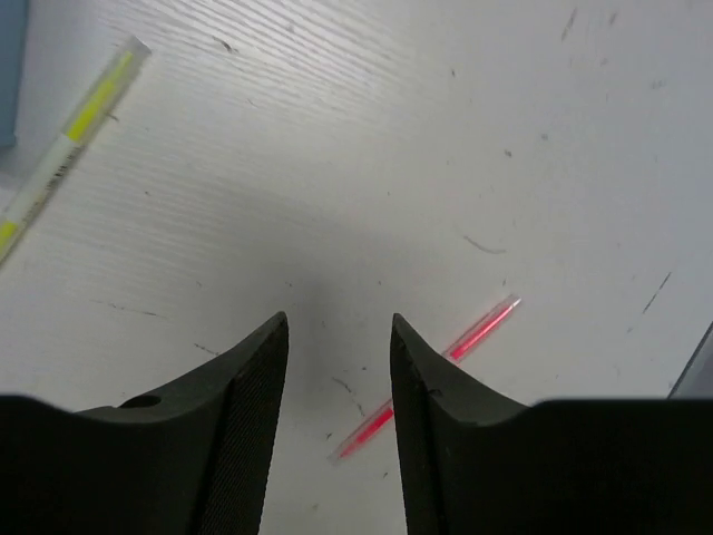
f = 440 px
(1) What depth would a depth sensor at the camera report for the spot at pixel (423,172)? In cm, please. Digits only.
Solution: 22.9
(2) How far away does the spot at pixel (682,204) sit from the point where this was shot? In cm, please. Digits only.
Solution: 26.1
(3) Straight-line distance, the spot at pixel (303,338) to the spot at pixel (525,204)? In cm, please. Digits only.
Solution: 14.6
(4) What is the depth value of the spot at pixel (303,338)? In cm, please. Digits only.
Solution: 24.7
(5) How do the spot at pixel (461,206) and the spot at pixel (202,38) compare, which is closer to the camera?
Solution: spot at pixel (202,38)
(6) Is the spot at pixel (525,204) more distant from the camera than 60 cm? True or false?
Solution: false
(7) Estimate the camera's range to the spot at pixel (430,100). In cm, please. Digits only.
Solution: 21.9
